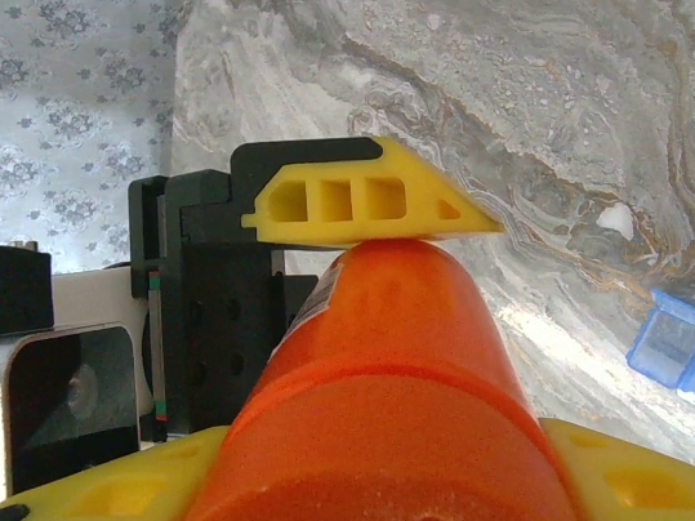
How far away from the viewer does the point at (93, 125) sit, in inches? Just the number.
25.3

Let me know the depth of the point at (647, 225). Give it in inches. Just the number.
10.5

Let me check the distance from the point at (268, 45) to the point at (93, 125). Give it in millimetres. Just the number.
302

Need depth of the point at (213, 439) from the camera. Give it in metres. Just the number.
0.085

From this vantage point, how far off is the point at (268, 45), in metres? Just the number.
0.470

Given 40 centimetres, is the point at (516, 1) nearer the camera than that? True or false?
true

